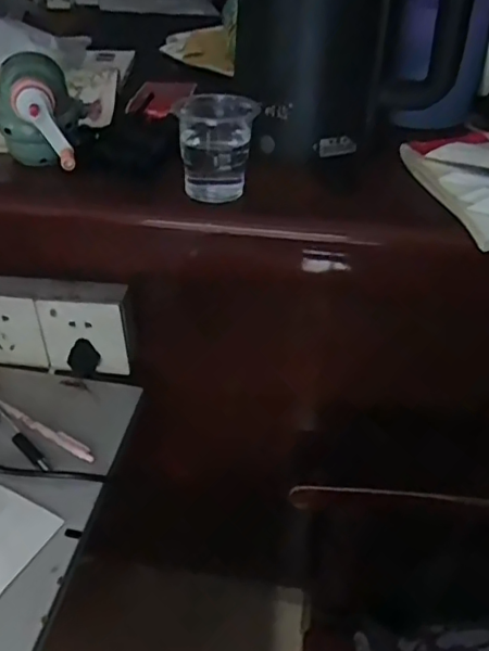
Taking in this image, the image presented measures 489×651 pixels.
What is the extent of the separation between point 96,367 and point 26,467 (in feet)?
0.460

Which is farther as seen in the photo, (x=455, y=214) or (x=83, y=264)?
(x=83, y=264)

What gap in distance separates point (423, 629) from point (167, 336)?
16.34 inches

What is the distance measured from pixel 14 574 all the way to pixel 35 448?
118mm

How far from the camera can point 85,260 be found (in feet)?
2.346

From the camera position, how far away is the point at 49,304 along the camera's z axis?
0.599 meters

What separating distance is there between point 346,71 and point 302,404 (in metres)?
0.377

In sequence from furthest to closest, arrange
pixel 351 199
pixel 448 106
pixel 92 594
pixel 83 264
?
pixel 92 594, pixel 83 264, pixel 448 106, pixel 351 199

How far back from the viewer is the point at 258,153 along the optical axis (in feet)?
1.743

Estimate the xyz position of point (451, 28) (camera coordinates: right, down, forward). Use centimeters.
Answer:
(15.7, -22.5, 46.9)

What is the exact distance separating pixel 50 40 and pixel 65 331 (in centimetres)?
28.7

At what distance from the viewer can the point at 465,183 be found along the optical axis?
457mm

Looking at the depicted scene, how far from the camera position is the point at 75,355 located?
626 millimetres

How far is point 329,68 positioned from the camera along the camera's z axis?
0.498 metres

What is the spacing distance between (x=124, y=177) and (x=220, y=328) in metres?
0.259

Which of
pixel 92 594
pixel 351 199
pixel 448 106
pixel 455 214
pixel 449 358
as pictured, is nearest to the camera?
pixel 455 214

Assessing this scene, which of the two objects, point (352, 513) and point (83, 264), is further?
point (83, 264)

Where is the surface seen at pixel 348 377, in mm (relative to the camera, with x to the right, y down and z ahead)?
(112, 56, 669)

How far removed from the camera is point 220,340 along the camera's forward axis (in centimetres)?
73.3

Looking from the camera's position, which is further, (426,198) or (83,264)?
(83,264)

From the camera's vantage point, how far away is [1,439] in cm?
54.4

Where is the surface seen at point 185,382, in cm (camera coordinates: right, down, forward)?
(-7.5, 7.2, 77.8)

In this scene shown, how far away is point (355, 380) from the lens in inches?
26.17
